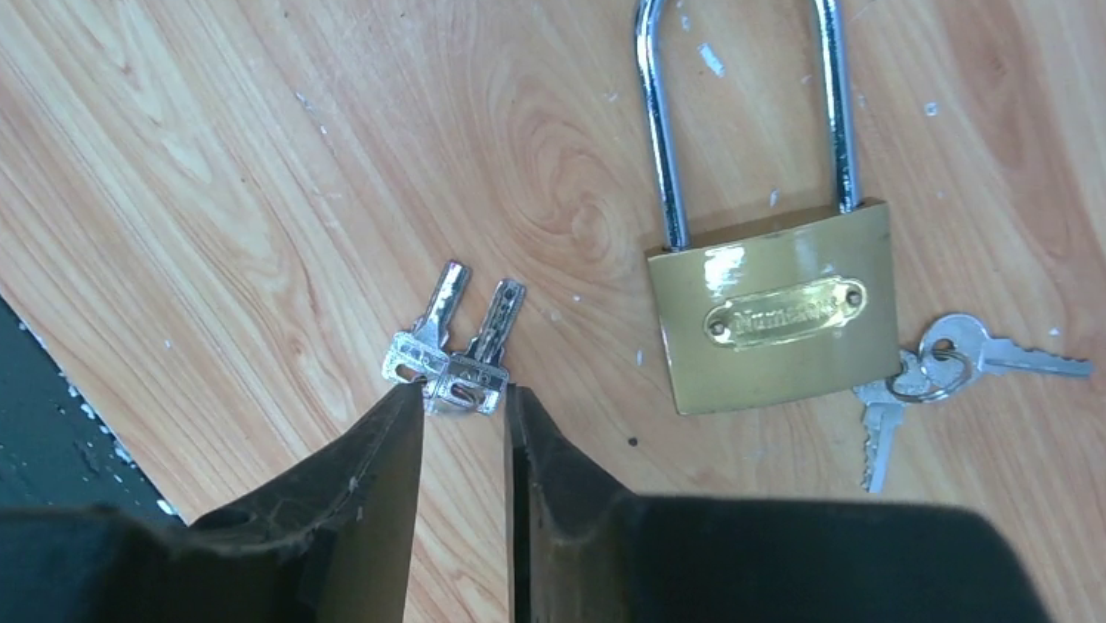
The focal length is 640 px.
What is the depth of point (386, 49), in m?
0.16
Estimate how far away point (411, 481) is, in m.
0.14
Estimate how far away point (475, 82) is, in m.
0.16
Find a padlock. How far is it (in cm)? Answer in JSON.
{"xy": [775, 301], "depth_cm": 15.4}
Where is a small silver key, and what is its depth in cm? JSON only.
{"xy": [997, 357], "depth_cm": 16.6}
